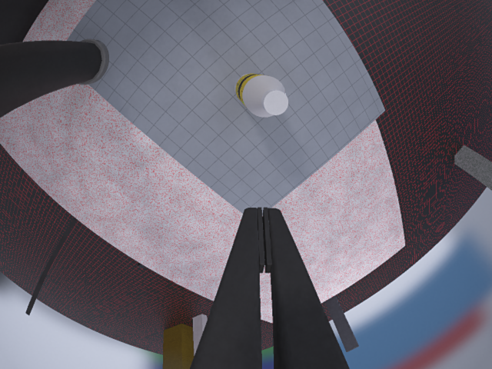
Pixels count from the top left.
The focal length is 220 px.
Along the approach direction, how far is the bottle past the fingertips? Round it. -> 19 cm.
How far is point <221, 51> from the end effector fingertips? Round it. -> 34 cm.
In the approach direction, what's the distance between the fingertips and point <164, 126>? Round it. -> 29 cm.
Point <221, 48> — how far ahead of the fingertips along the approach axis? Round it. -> 33 cm.
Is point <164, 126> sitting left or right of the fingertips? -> Left.
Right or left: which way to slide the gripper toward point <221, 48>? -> Left.
